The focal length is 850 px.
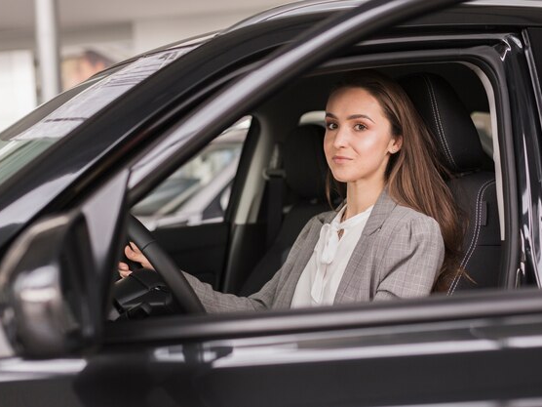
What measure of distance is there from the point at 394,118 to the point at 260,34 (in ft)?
2.46

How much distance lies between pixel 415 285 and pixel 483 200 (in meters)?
0.38

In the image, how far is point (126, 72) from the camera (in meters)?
1.77

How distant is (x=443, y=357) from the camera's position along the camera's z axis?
4.22ft

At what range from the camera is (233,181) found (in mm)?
3610

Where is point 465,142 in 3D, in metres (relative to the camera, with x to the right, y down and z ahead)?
(0.52, -0.16, 2.26)

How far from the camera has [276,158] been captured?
11.3ft

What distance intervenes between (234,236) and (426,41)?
72.5 inches

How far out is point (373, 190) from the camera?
2.27 metres

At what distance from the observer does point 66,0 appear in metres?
13.3

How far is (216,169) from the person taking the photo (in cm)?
671

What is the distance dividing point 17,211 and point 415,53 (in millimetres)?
895

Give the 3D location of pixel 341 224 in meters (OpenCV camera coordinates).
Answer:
(0.19, 0.06, 2.28)

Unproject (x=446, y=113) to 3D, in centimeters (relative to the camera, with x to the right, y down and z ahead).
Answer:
(47, -24, 226)

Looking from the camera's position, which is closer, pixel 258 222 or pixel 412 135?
pixel 412 135

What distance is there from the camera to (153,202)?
688 cm

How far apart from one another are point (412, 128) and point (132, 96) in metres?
0.99

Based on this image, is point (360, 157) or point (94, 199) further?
point (360, 157)

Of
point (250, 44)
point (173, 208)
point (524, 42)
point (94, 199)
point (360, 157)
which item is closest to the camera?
point (94, 199)

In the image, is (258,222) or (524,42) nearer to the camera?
(524,42)

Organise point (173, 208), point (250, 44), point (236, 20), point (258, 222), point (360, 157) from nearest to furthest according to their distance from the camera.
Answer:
1. point (250, 44)
2. point (360, 157)
3. point (258, 222)
4. point (173, 208)
5. point (236, 20)

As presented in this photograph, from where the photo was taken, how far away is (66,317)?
43.4 inches

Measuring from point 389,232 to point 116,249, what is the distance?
40.1 inches
